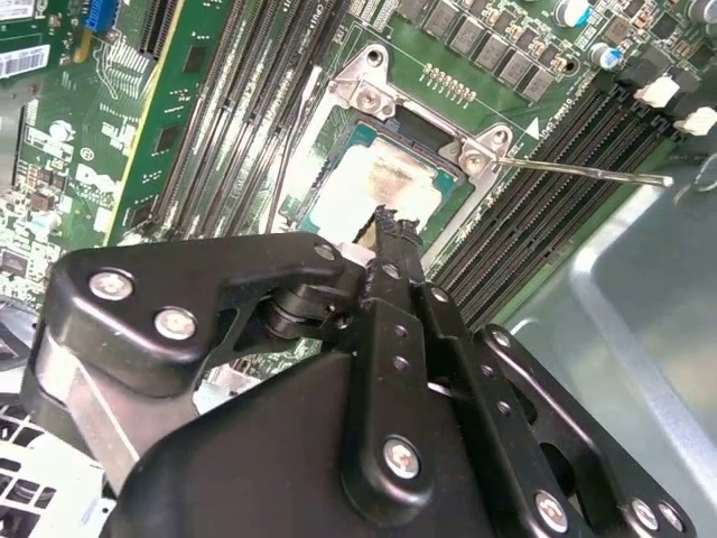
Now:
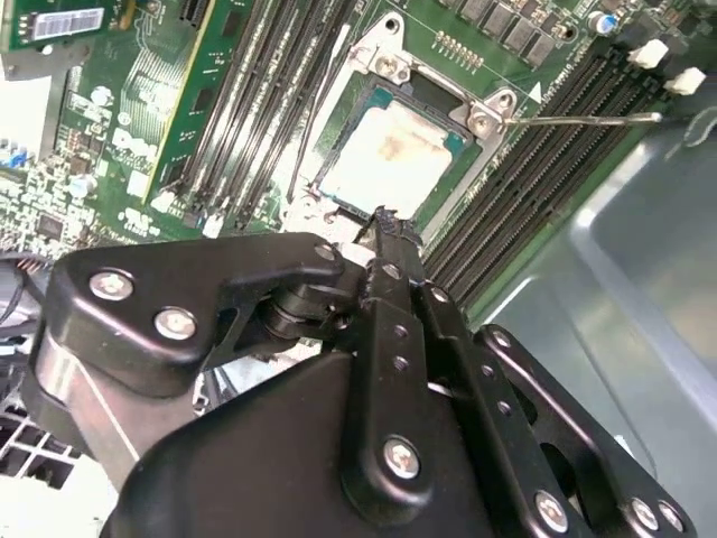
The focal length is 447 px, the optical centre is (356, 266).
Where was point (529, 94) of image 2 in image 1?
[526, 130]
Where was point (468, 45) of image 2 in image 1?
[459, 78]
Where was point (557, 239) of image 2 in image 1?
[555, 279]
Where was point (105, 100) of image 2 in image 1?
[66, 134]
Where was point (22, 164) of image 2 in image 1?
out of view
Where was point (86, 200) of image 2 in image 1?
[51, 237]
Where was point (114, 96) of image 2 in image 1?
[75, 131]
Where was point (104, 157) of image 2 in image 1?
[68, 193]
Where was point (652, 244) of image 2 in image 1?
[659, 298]
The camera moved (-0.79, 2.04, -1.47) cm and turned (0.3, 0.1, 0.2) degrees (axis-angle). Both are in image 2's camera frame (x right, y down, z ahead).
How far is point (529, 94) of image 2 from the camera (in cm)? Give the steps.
Same point in image 1: (526, 130)
Lens distortion: small
Corrected for the turn = (526, 130) rotated by (-0.3, -0.1, -0.2) degrees = (524, 132)
Shift in y = 132 − 94 = 38 px
Pixels from centre = 132 − 266 = -134 px
Depth = (focal length × move down − pixels from centre × move ahead) / shift = (447 × 2.04 − (-134) × (-1.47)) / 38 = (911.88 − 196.98) / 38 = 714.9 / 38 = 18.8 cm
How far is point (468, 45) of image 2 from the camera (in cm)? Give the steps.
Same point in image 1: (459, 78)
Lens distortion: small
Corrected for the turn = (459, 78) rotated by (-0.3, -0.1, -0.2) degrees = (457, 80)
Shift in y = 80 − 45 = 35 px
Pixels from centre = 80 − 266 = -186 px
Depth = (focal length × move down − pixels from centre × move ahead) / shift = (447 × 2.04 − (-186) × (-1.47)) / 35 = (911.88 − 273.42) / 35 = 638.46 / 35 = 18.2 cm
